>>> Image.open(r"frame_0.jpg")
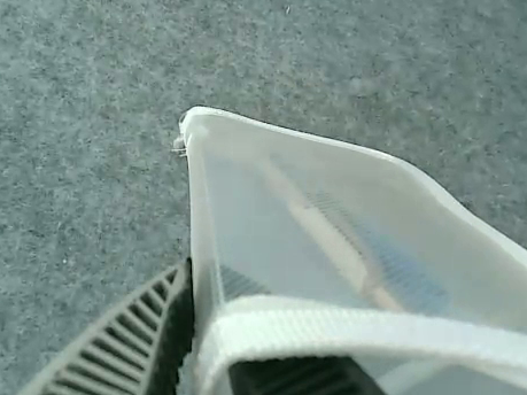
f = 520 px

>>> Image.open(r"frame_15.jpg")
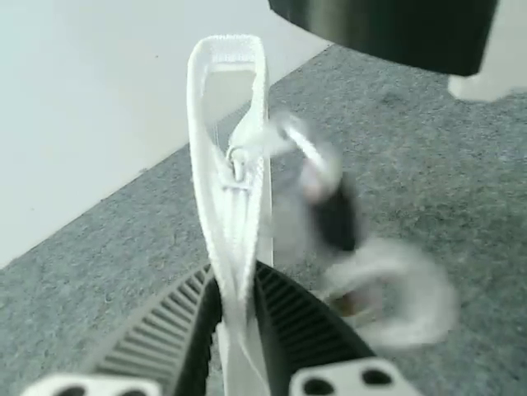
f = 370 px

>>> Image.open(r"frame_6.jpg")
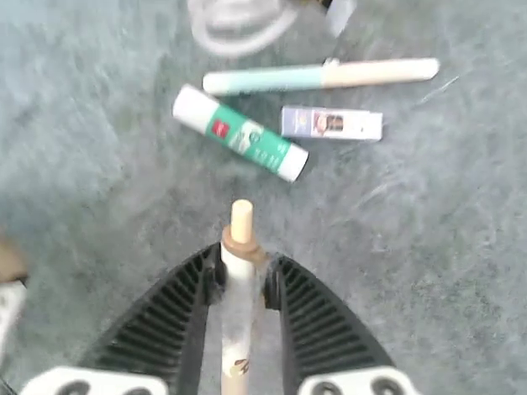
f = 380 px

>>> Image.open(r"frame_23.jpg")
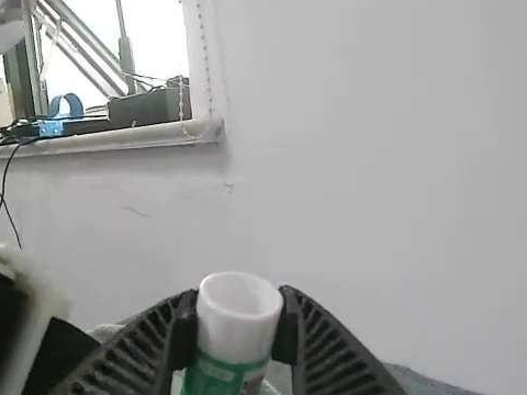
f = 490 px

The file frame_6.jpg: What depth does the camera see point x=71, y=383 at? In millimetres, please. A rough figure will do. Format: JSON {"result_mm": 73}
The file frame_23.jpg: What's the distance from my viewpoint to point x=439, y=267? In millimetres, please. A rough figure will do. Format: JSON {"result_mm": 487}
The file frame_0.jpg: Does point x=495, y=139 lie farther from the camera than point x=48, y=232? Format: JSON {"result": true}
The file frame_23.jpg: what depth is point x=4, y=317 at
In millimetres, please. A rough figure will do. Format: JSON {"result_mm": 124}
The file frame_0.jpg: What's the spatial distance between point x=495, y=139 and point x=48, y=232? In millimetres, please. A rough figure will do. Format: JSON {"result_mm": 291}
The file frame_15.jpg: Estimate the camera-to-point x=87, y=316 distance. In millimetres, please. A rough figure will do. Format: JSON {"result_mm": 321}
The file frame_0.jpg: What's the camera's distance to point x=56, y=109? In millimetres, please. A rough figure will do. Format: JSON {"result_mm": 299}
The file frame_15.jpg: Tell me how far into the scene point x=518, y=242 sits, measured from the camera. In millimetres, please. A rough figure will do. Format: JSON {"result_mm": 251}
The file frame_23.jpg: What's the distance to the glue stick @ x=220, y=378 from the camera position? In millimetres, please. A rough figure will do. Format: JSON {"result_mm": 119}
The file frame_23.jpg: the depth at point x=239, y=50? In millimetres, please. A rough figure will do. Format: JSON {"result_mm": 631}
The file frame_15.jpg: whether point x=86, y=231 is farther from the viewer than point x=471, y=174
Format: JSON {"result": true}
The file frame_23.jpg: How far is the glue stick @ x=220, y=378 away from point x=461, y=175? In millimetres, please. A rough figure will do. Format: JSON {"result_mm": 389}
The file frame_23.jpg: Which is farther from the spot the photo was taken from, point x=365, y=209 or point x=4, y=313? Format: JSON {"result": "point x=365, y=209"}
